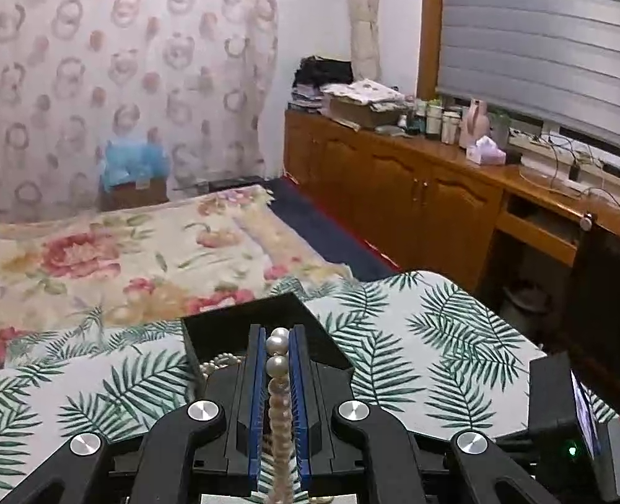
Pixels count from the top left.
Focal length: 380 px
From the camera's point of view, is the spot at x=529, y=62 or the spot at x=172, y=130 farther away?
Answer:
the spot at x=172, y=130
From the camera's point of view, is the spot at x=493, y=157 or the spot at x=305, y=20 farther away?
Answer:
the spot at x=305, y=20
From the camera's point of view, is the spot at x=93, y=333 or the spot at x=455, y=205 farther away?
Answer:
the spot at x=455, y=205
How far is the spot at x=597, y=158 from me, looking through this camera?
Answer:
1.26 m
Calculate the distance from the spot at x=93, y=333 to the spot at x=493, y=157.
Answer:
1.52 m
